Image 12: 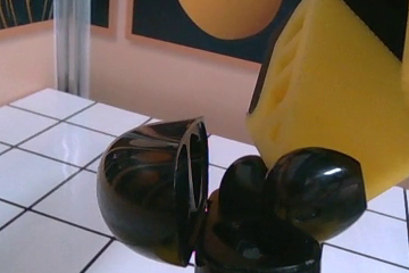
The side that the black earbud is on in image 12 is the right.
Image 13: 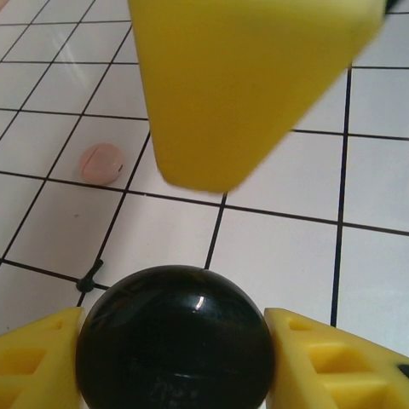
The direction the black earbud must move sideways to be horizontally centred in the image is right.
